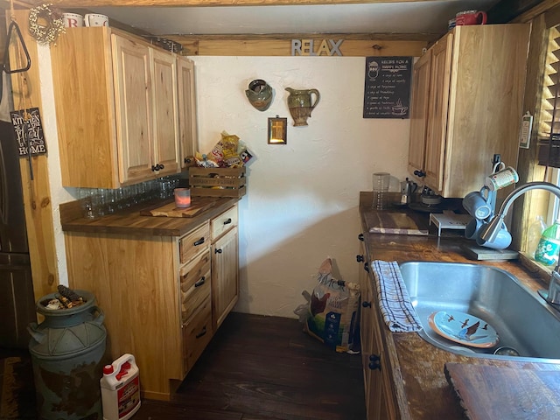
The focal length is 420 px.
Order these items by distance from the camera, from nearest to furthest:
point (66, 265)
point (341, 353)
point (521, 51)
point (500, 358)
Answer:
point (500, 358)
point (521, 51)
point (66, 265)
point (341, 353)

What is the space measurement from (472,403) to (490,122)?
4.85ft

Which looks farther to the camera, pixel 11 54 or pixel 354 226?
pixel 354 226

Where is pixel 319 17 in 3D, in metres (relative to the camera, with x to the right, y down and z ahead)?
(0.24, -1.15, 2.51)

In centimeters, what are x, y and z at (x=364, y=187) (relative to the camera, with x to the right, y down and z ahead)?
(62, -16, 309)

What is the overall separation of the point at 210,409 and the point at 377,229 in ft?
4.35

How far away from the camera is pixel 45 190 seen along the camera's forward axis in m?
2.11

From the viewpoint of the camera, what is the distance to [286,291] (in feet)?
10.8

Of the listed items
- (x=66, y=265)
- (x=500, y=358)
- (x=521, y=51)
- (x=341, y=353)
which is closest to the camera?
(x=500, y=358)

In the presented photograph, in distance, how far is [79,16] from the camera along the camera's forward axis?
6.90 feet

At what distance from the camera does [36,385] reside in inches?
79.0

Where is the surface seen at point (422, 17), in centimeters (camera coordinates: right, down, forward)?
(83, -112, 246)

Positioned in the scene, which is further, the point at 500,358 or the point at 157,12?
the point at 157,12

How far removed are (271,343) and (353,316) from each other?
608 millimetres

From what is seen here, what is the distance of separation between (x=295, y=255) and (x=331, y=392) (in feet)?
3.66

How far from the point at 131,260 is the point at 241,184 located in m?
1.10

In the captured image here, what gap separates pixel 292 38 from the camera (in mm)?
2969

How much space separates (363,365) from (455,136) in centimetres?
131

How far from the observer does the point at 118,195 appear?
102 inches

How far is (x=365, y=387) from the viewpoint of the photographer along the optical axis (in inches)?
87.1

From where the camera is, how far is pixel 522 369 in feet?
3.28

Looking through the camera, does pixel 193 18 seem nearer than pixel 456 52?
No

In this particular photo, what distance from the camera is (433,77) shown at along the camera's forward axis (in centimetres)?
222
